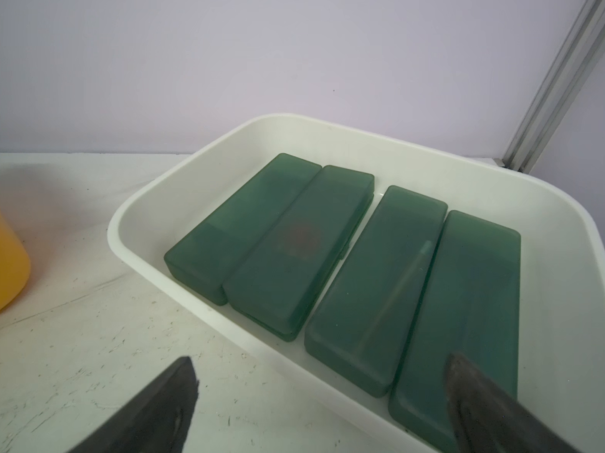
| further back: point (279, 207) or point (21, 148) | Point (21, 148) |
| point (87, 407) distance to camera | 19.4 cm |
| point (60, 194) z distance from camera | 36.3 cm |
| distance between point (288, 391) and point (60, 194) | 38.7 cm |
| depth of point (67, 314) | 24.2 cm |
